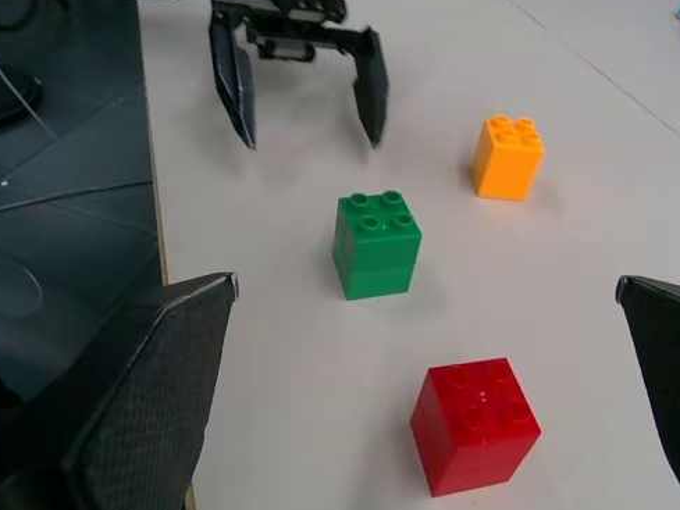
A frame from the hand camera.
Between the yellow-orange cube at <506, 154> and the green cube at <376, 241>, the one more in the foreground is the green cube.
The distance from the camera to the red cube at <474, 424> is one hundred seventy-seven millimetres.
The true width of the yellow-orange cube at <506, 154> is forty millimetres.
